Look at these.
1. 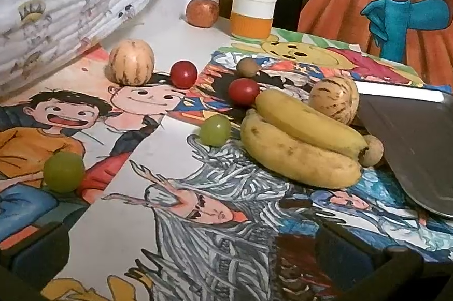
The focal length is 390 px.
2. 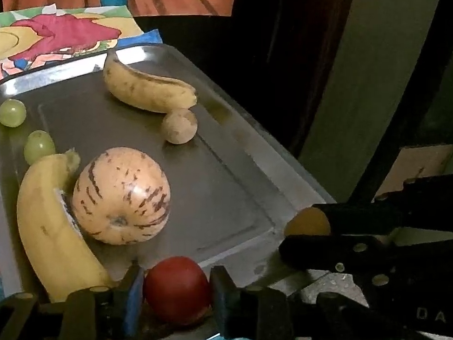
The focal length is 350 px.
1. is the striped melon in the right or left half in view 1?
Left.
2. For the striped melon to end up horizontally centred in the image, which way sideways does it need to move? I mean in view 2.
Right.
